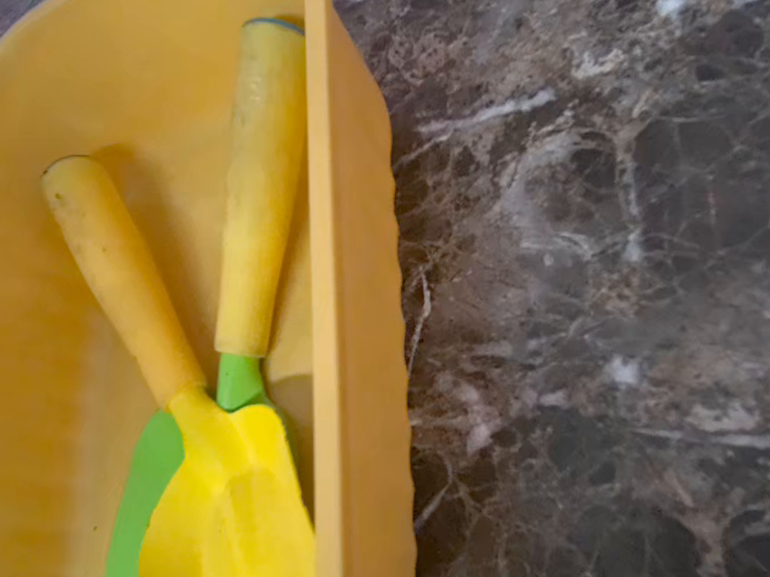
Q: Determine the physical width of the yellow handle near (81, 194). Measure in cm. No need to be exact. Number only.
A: 2
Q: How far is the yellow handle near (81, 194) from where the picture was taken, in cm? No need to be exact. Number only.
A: 22
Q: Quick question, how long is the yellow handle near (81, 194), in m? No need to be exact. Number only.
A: 0.09
